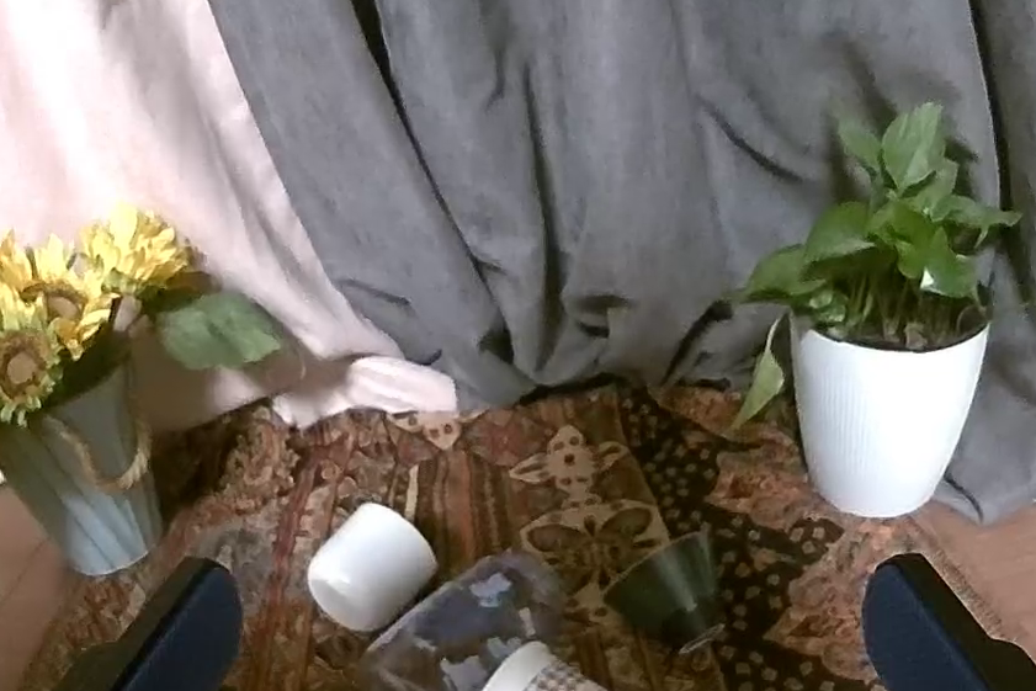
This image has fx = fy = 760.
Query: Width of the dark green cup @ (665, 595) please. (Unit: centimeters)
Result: approximately 5.7 cm
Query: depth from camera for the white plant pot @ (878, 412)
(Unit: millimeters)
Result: approximately 448 mm
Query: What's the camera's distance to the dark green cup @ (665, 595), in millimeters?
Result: approximately 408 mm
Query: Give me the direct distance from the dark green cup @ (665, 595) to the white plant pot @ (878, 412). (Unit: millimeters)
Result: approximately 178 mm
